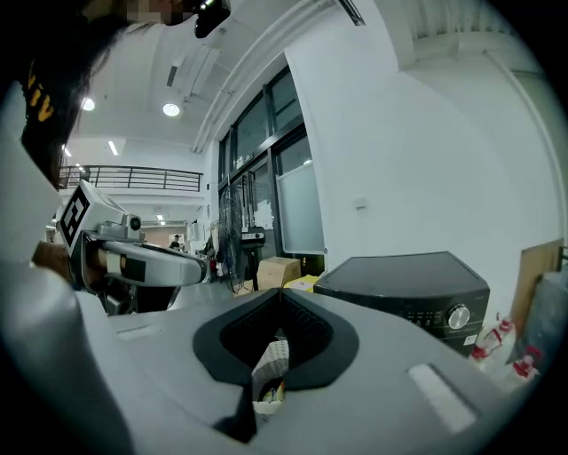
[request] How far into the scene is the spot at column 237, row 178, counting from the camera in cm? Format: JSON
[reply] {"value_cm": 298}
[request] What's the depth to the spot at column 277, row 203 in cm? Format: JSON
[reply] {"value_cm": 205}
[request] Determine whether the spot at column 280, row 135 is located at a distance greater than 300 centimeters from the camera. Format: JSON
[reply] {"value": false}
[request] The spot at column 237, row 178 is how far from the spot at column 276, row 160 in cm? Format: JSON
[reply] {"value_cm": 129}
[request] From this vantage point, how far off is the spot at column 275, row 179 in cm? Format: JSON
[reply] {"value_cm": 207}
[request] What depth does the camera see the spot at column 296, row 236 at in cm? Format: JSON
[reply] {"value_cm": 187}
